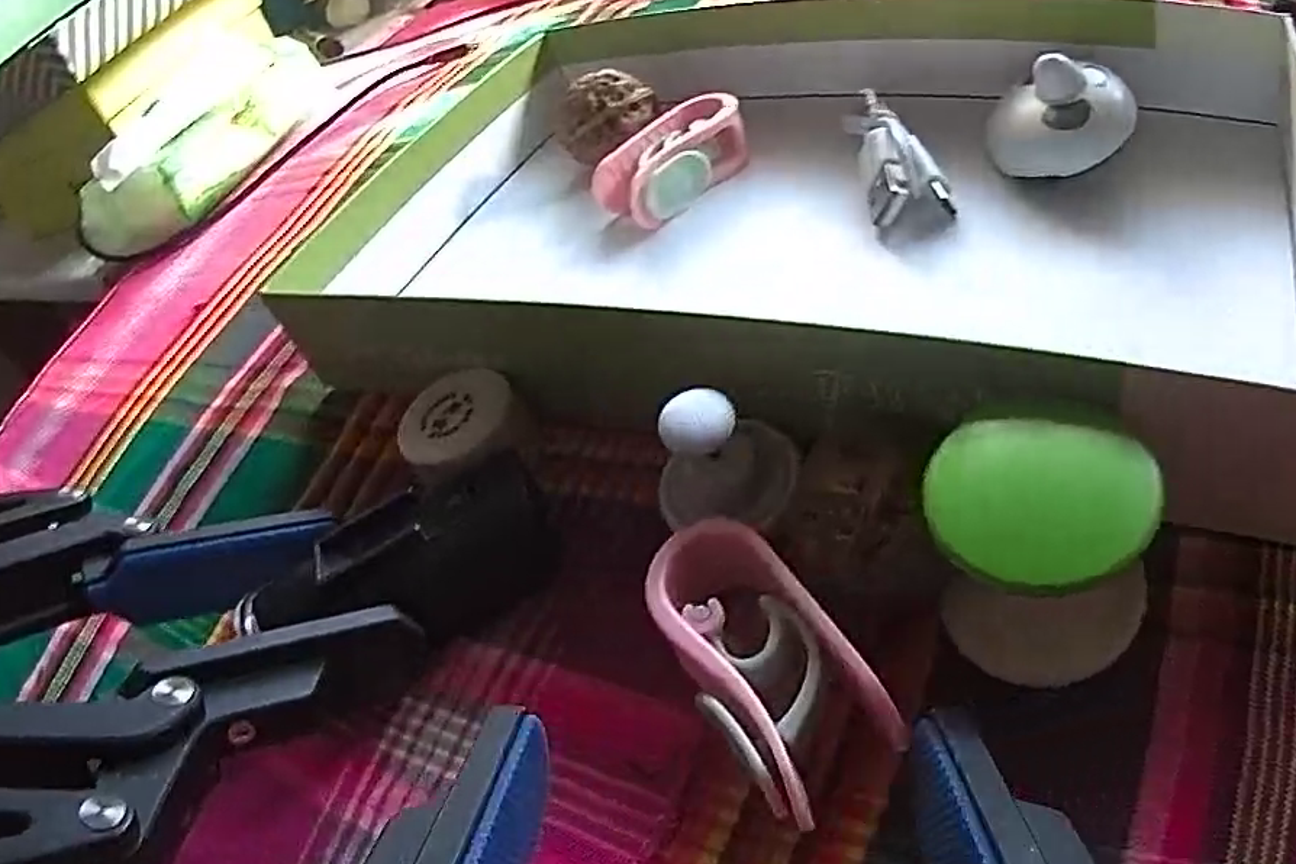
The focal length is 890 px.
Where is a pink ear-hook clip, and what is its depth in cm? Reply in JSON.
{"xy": [706, 561], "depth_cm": 14.0}
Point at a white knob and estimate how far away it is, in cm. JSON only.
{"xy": [698, 418], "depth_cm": 13.8}
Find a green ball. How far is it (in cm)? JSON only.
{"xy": [1035, 503], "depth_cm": 11.4}
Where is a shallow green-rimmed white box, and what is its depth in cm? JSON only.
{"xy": [1173, 287], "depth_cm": 17.0}
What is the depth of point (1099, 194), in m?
0.195
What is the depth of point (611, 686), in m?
0.151
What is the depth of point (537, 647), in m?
0.160
